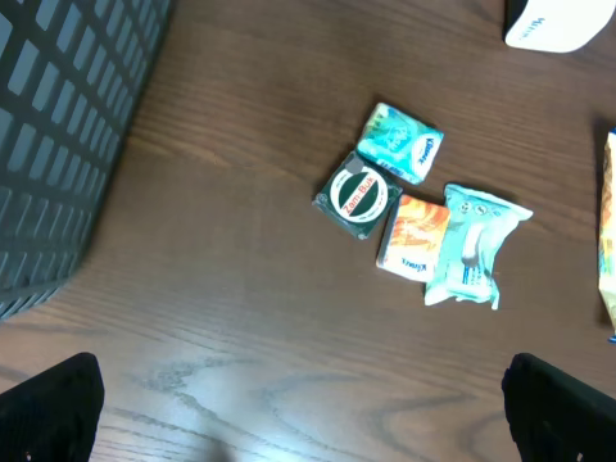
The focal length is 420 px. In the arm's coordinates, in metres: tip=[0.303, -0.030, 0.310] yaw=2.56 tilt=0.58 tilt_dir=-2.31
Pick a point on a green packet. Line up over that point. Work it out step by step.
Green packet: at (357, 196)
Where the gripper would land: (264, 301)
Error right in the image ≈ 0.087 m
Error up in the image ≈ 0.101 m
Image right, in the arm's axes = (cos(yaw), sin(yaw)) = (cos(2.56), sin(2.56)) = (-0.836, 0.549)
Image up, in the arm's axes = (-sin(yaw), cos(yaw)) = (-0.549, -0.836)
Move = error right * image right + error up * image up = 0.087 * (-0.836, 0.549) + 0.101 * (-0.549, -0.836) = (-0.128, -0.037) m
Goal = tip + move = (0.303, -0.030) + (-0.128, -0.037) = (0.175, -0.067) m
Distance to move = sqrt((-0.128)^2 + (-0.037)^2) = 0.133 m
Lined up already (within 0.02 m)? 0.133 >= 0.02, so no
